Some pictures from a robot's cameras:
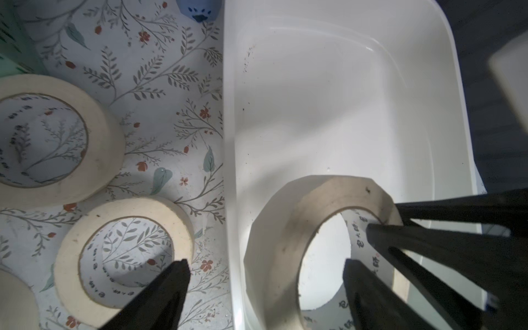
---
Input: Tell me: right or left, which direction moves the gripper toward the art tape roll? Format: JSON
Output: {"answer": "left"}
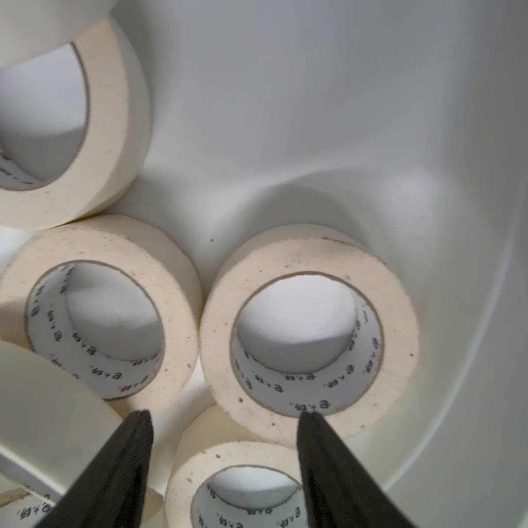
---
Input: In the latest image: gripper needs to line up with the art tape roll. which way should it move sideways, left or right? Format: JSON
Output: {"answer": "right"}
